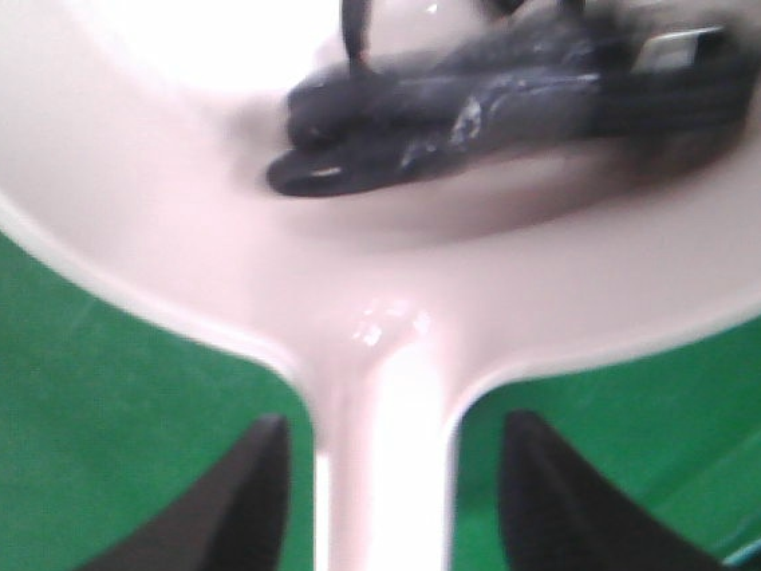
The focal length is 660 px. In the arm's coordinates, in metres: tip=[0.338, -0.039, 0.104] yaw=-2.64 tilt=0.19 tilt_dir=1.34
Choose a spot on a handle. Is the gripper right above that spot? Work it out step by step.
Handle: pixel (381, 508)
Going straight down, the gripper lands at: (396, 457)
Offset right in the image ≈ -0.002 m
Offset up in the image ≈ -0.006 m
Image right, in the arm's axes = (cos(yaw), sin(yaw)) = (cos(-2.64), sin(-2.64)) = (-0.877, -0.481)
Image up, in the arm's axes = (-sin(yaw), cos(yaw)) = (0.481, -0.877)
Move = offset right × image right + offset up × image up = -0.002 × (-0.877, -0.481) + (-0.006) × (0.481, -0.877) = (-0.001, 0.006) m
Goal = tip + move = (0.338, -0.039) + (-0.001, 0.006) = (0.337, -0.033) m
Length of the move = √((-0.001)² + 0.006²) = 0.006 m
Lined up (within 0.02 m)? 0.006 < 0.02, so yes
